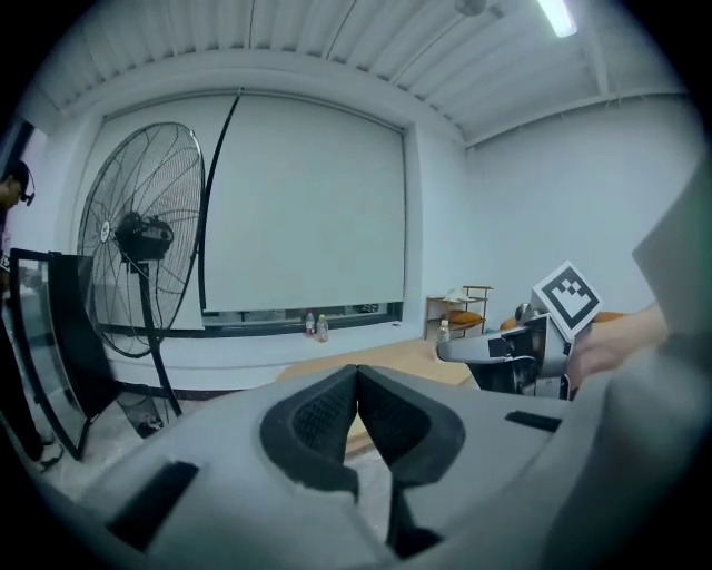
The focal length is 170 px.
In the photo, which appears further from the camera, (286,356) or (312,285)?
(312,285)

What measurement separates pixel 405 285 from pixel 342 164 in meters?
1.304

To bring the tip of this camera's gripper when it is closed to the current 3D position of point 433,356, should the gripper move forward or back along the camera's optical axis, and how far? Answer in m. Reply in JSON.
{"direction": "forward", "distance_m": 0.771}

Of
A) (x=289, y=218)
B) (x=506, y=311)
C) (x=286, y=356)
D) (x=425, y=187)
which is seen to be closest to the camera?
(x=286, y=356)

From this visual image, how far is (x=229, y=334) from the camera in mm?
1143

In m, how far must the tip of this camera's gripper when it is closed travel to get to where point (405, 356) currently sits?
0.910

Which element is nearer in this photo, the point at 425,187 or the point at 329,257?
the point at 329,257

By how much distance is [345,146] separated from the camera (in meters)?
1.284

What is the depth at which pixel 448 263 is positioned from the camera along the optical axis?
1659 millimetres

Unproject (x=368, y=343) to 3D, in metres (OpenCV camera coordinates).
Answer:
(0.090, 0.450, 1.239)

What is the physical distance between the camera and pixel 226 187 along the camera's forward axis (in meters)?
0.939

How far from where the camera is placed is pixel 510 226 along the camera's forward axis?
150.9cm

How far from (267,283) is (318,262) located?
1.376 ft

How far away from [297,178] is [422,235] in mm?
1187

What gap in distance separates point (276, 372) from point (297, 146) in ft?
5.790

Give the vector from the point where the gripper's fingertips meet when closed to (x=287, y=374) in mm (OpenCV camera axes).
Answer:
(-331, 367, 587)

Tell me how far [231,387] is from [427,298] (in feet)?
5.819

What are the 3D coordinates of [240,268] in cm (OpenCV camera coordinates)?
(-82.6, -11.2, 105.6)

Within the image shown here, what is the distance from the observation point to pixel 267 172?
3.449 ft

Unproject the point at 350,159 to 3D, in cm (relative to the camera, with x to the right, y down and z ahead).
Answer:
(-5.4, -113.6, 132.2)

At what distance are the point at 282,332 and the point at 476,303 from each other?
219.9cm

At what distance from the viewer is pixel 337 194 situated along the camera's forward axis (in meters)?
1.306

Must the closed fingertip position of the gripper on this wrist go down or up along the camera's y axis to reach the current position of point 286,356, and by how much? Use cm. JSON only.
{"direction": "down", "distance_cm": 43.8}

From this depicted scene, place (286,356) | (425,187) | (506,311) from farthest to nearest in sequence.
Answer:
(506,311)
(425,187)
(286,356)

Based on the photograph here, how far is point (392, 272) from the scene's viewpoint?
5.270 ft

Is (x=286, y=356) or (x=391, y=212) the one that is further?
(x=391, y=212)

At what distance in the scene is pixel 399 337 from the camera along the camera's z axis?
141.0 centimetres
